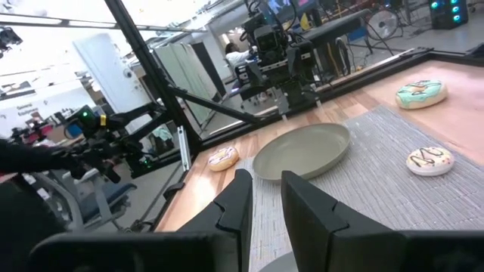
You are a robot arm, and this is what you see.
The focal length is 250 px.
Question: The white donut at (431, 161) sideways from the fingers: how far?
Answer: Right 9.0 inches.

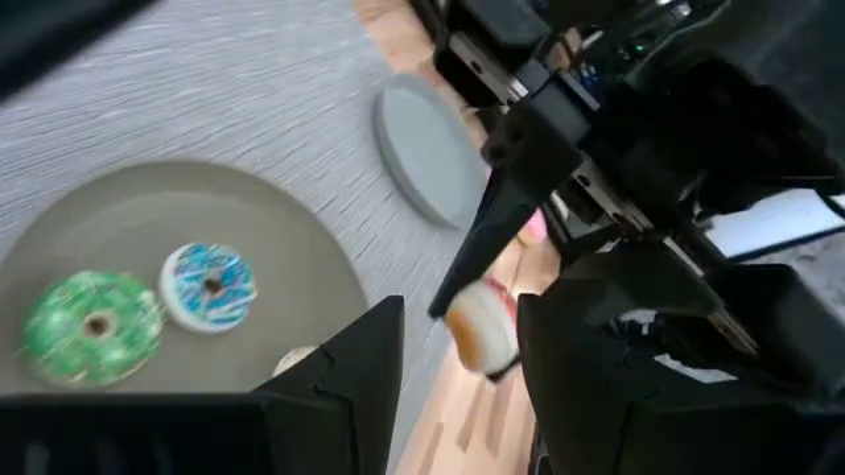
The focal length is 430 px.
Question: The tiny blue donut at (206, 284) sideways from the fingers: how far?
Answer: Left 5.0 inches.

